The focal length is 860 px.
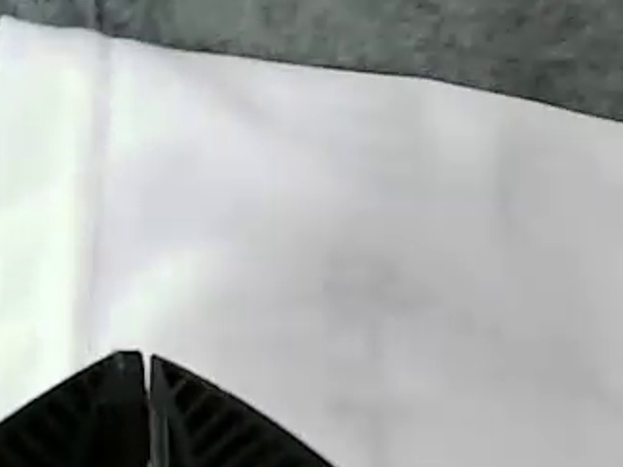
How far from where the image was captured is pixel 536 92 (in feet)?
0.595

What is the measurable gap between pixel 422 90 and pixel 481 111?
12mm

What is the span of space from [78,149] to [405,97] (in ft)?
0.214

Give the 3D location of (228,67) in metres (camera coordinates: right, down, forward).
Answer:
(-0.016, -0.032, 0.167)

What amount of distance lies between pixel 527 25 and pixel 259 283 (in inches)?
2.97

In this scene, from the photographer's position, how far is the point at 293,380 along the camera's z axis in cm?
16.4

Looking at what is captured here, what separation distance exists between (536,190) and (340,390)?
5.5 centimetres

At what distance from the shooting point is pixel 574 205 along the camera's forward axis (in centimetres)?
17.9

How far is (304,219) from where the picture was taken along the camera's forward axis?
0.167m

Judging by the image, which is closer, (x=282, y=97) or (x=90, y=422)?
(x=90, y=422)

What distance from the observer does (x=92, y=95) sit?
0.158 metres

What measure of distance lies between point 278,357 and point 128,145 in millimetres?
49

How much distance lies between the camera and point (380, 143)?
17.3 cm

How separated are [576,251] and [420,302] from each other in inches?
1.27

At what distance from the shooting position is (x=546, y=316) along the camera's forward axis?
177 mm

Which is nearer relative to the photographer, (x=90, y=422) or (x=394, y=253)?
(x=90, y=422)

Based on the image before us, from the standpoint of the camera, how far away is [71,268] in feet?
0.503

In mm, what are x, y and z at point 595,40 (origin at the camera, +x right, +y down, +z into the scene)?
(55, -38, 182)

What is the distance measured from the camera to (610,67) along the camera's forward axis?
182 mm

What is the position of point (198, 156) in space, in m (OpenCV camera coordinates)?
(-0.021, -0.015, 0.163)
